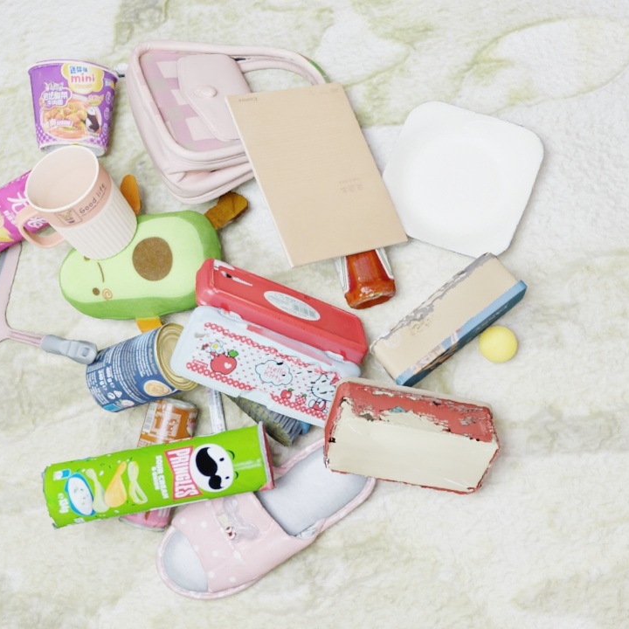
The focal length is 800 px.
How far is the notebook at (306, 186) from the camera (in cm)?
88.9
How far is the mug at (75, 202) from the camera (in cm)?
87.5
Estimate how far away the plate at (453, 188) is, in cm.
91.6
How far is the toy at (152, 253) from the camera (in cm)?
93.8
